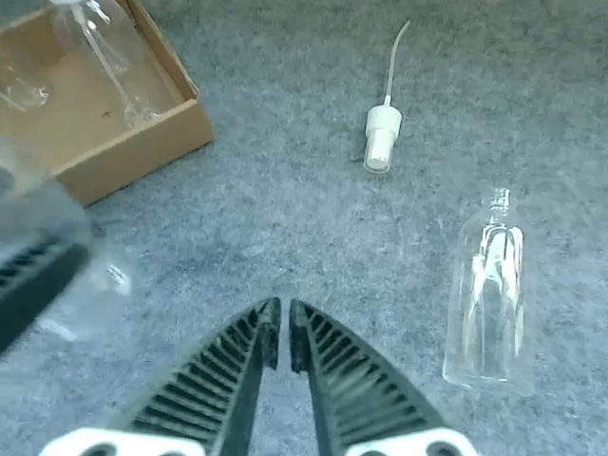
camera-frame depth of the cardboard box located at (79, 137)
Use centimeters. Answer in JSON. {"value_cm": 31.5}
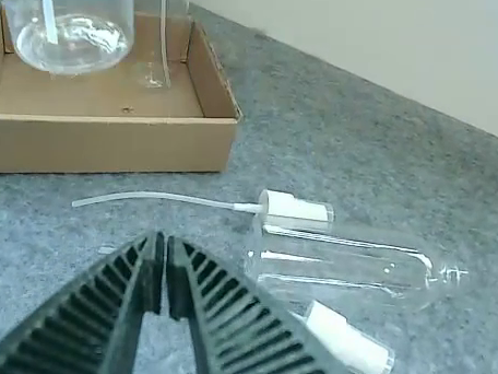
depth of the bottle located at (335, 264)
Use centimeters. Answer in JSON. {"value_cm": 27.4}
